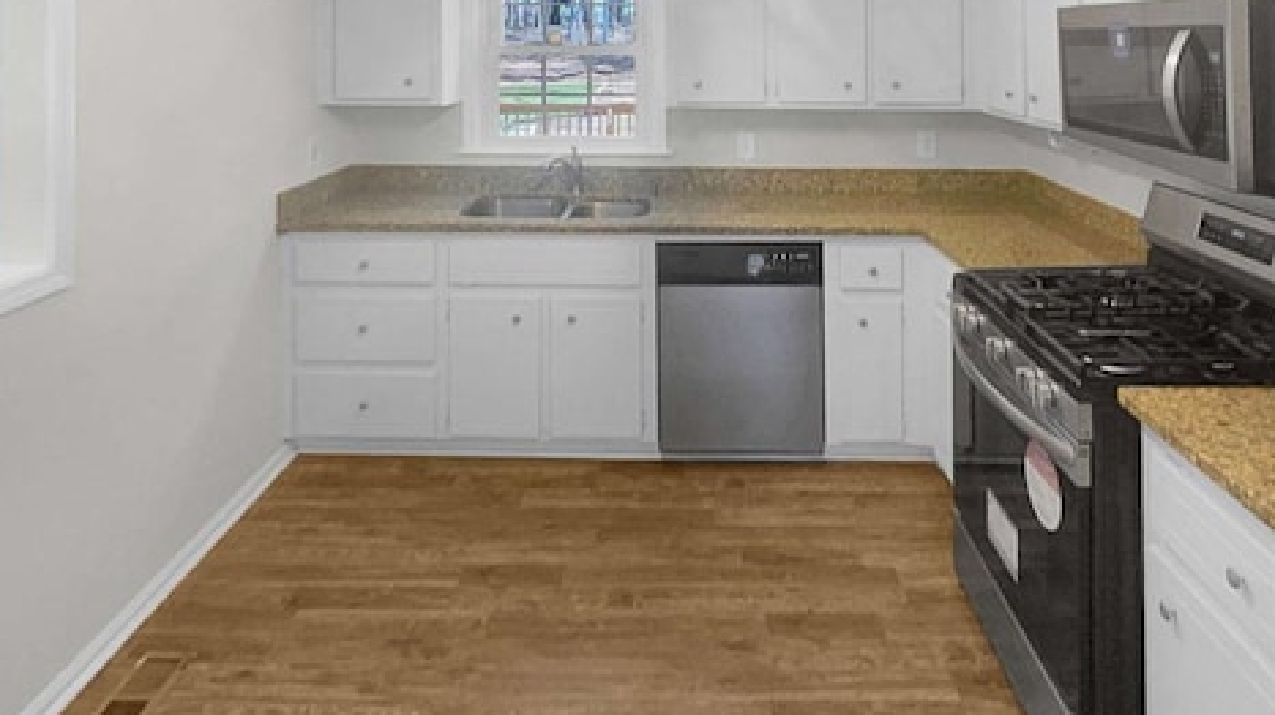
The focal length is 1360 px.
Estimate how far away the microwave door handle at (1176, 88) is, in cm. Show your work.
Edges: (1181, 30), (1181, 148)
Actual size ≈ 22.7 cm
Apparent size = 148 − 30 = 118 px
Distance = focal length × actual size / apparent size = 1360 × 22.7 / 118 = 261.6 cm
